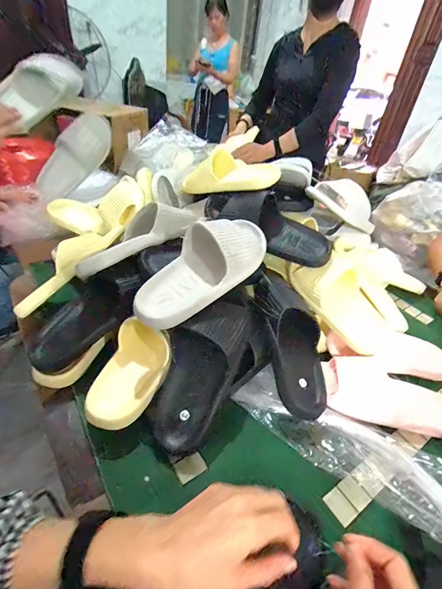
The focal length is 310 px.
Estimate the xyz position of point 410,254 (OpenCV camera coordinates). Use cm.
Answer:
(135.9, -28.8, 219.1)

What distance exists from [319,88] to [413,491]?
129.8 centimetres

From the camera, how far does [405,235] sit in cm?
222.7

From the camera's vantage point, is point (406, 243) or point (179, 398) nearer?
point (179, 398)

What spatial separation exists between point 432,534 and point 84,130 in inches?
38.75

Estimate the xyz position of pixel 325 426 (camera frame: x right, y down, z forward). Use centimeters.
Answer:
(16.3, 20.5, 47.6)

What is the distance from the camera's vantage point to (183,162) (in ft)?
3.769

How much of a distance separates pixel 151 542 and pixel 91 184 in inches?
42.20

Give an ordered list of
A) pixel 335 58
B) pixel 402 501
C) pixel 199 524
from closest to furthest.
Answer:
pixel 199 524
pixel 402 501
pixel 335 58

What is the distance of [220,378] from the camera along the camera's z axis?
1.469 ft

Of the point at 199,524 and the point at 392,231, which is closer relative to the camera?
the point at 199,524

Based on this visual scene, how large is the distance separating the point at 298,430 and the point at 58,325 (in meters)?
0.420

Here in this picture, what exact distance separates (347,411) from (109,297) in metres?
0.444

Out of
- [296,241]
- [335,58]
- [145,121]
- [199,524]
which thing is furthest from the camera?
[145,121]

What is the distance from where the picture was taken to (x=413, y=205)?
2.142 metres

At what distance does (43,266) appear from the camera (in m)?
0.725

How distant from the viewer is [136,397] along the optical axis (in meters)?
0.448

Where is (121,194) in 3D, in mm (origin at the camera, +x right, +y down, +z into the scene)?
(-232, -234, 715)

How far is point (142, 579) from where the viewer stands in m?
0.248

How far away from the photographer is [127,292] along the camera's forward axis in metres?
0.508

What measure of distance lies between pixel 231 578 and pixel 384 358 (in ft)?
1.522

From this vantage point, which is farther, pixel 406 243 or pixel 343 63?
pixel 406 243

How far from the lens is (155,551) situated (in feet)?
0.828
